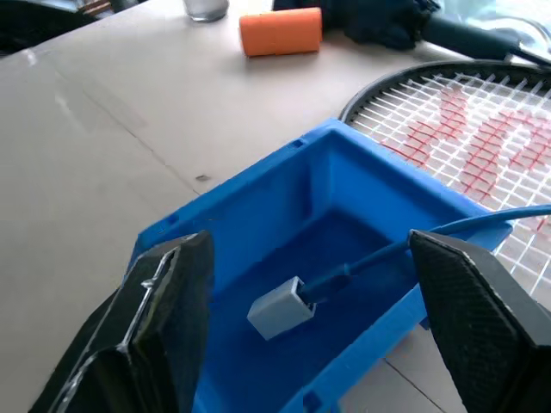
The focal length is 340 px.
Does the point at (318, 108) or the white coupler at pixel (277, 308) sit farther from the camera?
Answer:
point at (318, 108)
